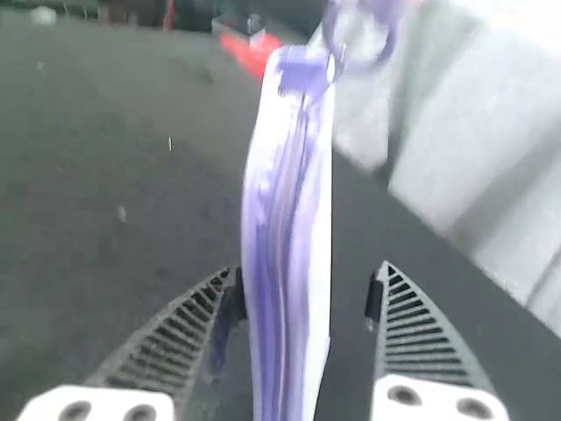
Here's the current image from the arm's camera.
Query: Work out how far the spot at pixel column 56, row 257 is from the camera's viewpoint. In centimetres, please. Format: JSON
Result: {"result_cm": 29.3}
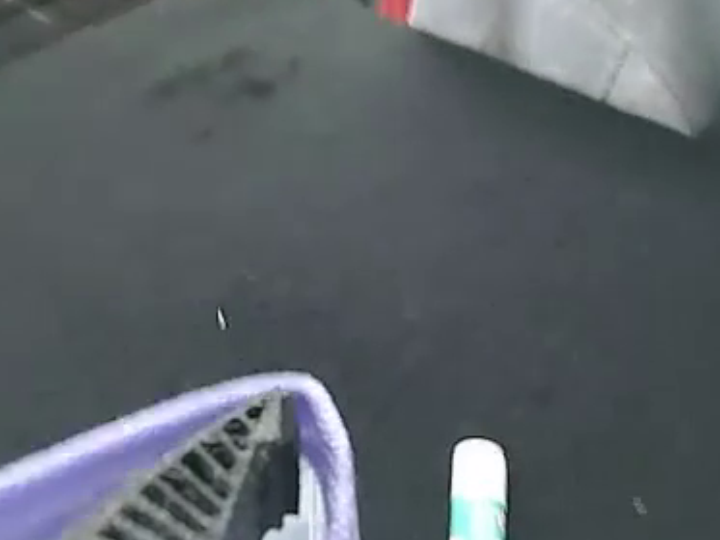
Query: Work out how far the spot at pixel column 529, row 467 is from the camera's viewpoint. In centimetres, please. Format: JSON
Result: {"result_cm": 35.1}
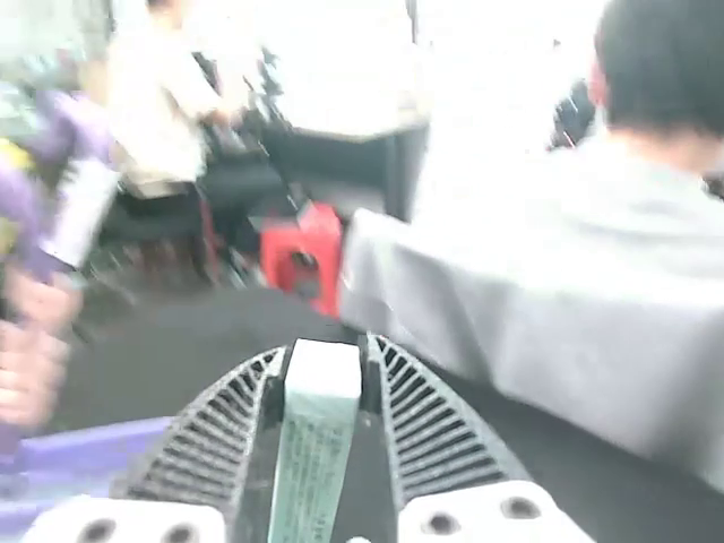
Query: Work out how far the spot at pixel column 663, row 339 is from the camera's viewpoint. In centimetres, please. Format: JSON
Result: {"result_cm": 47.3}
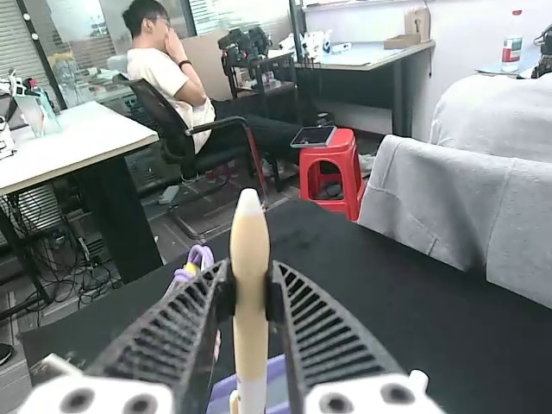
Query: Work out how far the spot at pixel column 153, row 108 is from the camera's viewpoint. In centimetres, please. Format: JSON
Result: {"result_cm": 175.7}
